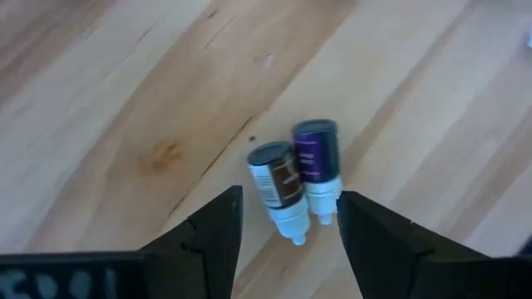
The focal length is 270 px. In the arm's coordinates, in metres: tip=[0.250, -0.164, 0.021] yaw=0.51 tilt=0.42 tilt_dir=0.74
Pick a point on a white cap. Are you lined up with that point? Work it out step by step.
White cap: pixel (291, 218)
Going straight down, the gripper lands at: (288, 194)
Offset right in the image ≈ 0.001 m
Offset up in the image ≈ -0.012 m
Image right, in the arm's axes = (cos(yaw), sin(yaw)) = (cos(0.51), sin(0.51)) = (0.873, 0.488)
Image up, in the arm's axes = (-sin(yaw), cos(yaw)) = (-0.488, 0.873)
Move = offset right × image right + offset up × image up = 0.001 × (0.873, 0.488) + (-0.012) × (-0.488, 0.873) = (0.007, -0.010) m
Target = tip + move = (0.250, -0.164) + (0.007, -0.010) = (0.257, -0.174) m
Distance to move = √(0.007² + (-0.010)²) = 0.012 m
Lined up (within 0.02 m)? 0.012 < 0.02, so yes
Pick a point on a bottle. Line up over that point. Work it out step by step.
Bottle: pixel (272, 162)
Going straight down, the gripper lands at: (288, 194)
Offset right in the image ≈ -0.007 m
Offset up in the image ≈ 0.014 m
Image right, in the arm's axes = (cos(yaw), sin(yaw)) = (cos(0.51), sin(0.51)) = (0.873, 0.488)
Image up, in the arm's axes = (-sin(yaw), cos(yaw)) = (-0.488, 0.873)
Move = offset right × image right + offset up × image up = -0.007 × (0.873, 0.488) + 0.014 × (-0.488, 0.873) = (-0.013, 0.009) m
Target = tip + move = (0.250, -0.164) + (-0.013, 0.009) = (0.237, -0.155) m
Distance to move = √((-0.013)² + 0.009²) = 0.016 m
Lined up before the move (within 0.02 m)? 0.016 < 0.02, so yes
